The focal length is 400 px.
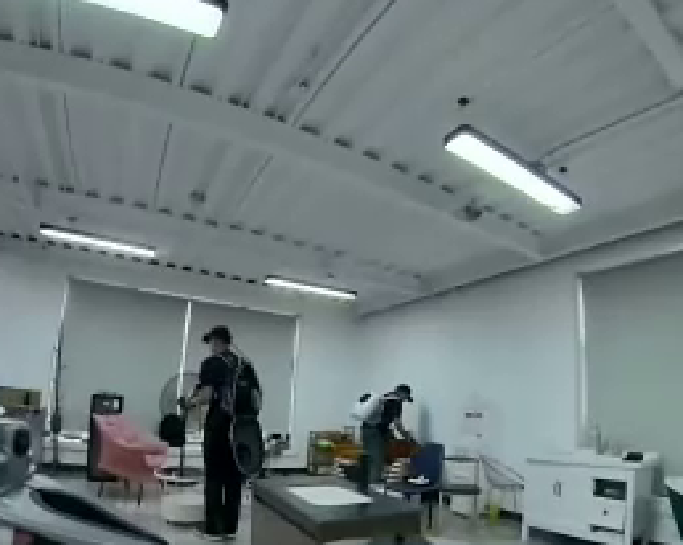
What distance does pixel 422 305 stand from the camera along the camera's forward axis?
16.234 feet

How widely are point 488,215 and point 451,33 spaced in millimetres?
1710

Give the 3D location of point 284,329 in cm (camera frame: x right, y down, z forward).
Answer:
(-77.8, 75.5, 541.2)

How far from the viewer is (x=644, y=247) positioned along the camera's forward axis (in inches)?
110.87

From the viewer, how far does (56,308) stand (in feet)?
14.965

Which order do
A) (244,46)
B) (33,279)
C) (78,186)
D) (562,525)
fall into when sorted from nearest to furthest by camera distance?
(244,46)
(562,525)
(78,186)
(33,279)

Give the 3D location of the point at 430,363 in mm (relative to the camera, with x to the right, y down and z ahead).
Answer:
(1039, 1066, 4544)

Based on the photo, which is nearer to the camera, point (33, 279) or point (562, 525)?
point (562, 525)

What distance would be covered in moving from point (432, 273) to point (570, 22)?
3.383m

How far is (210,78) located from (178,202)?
5.580ft

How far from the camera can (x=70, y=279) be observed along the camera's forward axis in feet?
15.397

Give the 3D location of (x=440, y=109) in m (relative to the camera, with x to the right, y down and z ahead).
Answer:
(0.536, -0.934, 2.206)

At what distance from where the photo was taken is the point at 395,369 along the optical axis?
502.1 centimetres

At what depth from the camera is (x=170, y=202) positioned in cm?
361.4

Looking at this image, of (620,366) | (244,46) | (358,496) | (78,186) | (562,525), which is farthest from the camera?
(78,186)

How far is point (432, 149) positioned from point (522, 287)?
1.964m

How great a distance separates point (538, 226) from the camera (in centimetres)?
328.5

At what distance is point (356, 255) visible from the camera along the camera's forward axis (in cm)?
445.2

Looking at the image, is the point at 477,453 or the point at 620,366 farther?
the point at 477,453

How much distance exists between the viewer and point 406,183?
9.088 feet

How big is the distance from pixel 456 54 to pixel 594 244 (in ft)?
6.883

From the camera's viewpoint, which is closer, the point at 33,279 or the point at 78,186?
the point at 78,186

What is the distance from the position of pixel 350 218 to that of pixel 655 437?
124.09 inches
